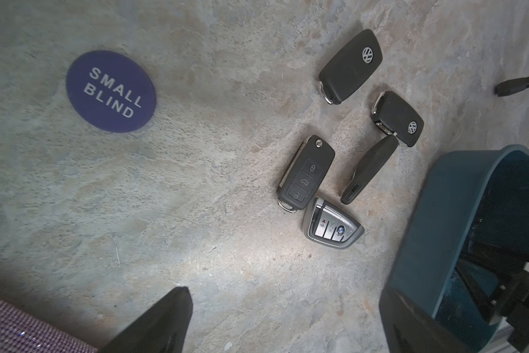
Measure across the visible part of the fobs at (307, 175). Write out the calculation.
True size ≈ 3.4 cm
Opposite edges: (288, 165), (321, 183)
Size in pixels = √((321 - 288)² + (183 - 165)²) = 38 px
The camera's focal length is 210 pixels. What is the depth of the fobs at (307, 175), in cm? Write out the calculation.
Depth = focal length × true size / size in pixels = 210 × 3.4 / 38 = 18.8 cm
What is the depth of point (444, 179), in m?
0.24
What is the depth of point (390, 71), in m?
0.21
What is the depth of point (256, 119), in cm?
17.2
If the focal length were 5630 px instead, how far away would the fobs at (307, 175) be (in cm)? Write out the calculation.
Depth = focal length × true size / size in pixels = 5630 × 3.4 / 38 = 503.7 cm
